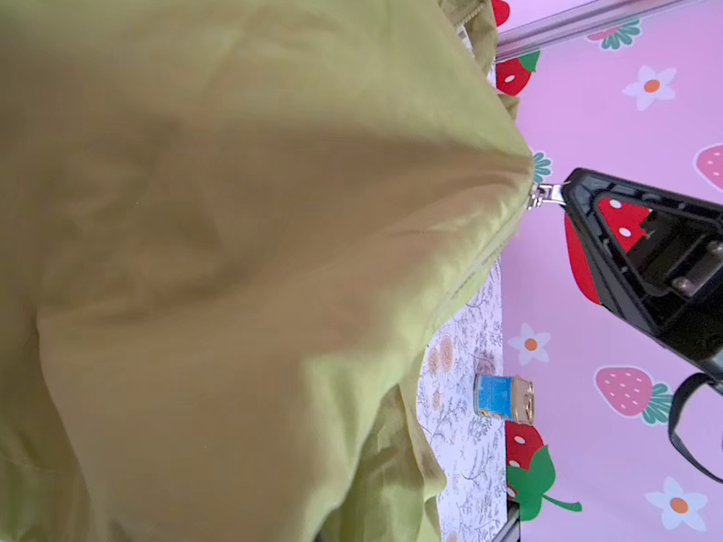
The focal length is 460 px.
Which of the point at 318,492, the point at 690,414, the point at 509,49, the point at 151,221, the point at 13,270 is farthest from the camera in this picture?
the point at 509,49

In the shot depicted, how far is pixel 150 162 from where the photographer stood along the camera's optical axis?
0.16 m

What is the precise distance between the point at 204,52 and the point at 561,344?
2.411 ft

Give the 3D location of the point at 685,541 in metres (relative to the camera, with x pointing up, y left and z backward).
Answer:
(-0.333, -0.418, -0.700)

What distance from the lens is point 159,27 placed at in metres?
0.17

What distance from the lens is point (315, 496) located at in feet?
0.30

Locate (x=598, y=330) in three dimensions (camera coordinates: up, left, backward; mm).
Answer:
(-82, -346, -762)

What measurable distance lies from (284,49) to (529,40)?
745 mm

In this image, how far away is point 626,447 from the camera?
73.7cm

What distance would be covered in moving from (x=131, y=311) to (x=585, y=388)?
756 mm

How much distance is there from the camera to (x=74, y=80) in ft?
0.47

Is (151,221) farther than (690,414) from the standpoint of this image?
No

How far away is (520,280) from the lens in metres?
0.82

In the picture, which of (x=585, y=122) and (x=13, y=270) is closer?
(x=13, y=270)

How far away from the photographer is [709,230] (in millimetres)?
245

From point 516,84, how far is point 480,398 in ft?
1.72

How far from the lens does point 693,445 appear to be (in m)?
0.70
